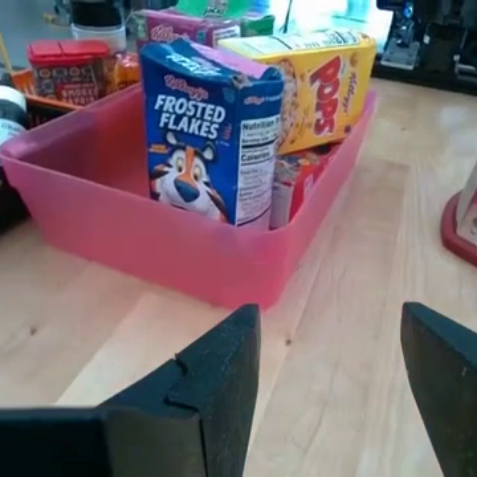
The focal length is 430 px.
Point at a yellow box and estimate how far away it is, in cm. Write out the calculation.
Pixel: (321, 60)
Edges: (295, 34), (305, 148)
Size in pixels = sqrt((305 - 295)^2 + (148 - 34)^2) = 114 px
Actual size: about 8.0 cm
Depth = focal length * actual size / size in pixels = 430 * 8.0 / 114 = 30.2 cm
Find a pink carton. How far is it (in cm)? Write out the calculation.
Pixel: (162, 25)
Edges: (137, 28), (240, 26)
Size in pixels = sqrt((240 - 137)^2 + (28 - 26)^2) = 103 px
Actual size: about 8.0 cm
Depth = focal length * actual size / size in pixels = 430 * 8.0 / 103 = 33.4 cm
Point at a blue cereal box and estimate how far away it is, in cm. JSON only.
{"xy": [212, 92], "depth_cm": 22.2}
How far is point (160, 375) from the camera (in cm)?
6.8
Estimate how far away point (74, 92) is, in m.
0.37
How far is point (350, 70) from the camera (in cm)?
32.5
